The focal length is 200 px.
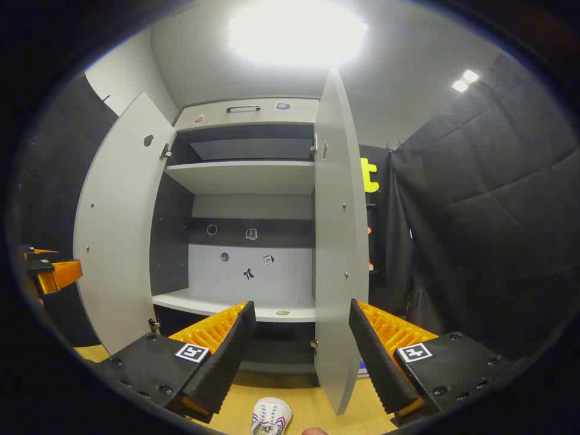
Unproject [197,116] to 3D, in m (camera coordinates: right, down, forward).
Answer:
(-0.333, -0.406, 0.538)

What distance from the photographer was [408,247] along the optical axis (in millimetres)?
987

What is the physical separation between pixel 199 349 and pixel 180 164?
2.284 ft

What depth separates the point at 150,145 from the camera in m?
0.411

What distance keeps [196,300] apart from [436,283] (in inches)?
42.50

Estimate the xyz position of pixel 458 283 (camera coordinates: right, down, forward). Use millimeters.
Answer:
(759, 336, 572)

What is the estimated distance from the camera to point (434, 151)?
73.4 cm

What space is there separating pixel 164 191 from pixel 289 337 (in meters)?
0.724

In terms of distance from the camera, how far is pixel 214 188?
0.681 m

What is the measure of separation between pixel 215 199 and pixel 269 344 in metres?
0.654

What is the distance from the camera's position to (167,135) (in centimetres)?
47.7

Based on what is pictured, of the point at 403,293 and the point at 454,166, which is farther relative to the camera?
the point at 403,293

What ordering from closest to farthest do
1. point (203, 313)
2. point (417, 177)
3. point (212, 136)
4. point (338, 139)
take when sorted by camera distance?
point (338, 139), point (203, 313), point (212, 136), point (417, 177)

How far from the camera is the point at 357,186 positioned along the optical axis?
8.66 inches

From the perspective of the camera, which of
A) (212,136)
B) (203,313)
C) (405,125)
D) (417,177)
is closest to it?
(203,313)

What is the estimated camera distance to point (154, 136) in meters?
0.420

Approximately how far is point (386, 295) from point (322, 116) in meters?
1.105

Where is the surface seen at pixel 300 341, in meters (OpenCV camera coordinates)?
(0.029, 0.505, 0.559)

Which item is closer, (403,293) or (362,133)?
(403,293)

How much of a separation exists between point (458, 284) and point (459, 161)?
0.636 metres

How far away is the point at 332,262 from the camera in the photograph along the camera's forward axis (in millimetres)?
296

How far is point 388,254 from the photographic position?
103.3 centimetres

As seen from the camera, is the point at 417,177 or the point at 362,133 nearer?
the point at 417,177
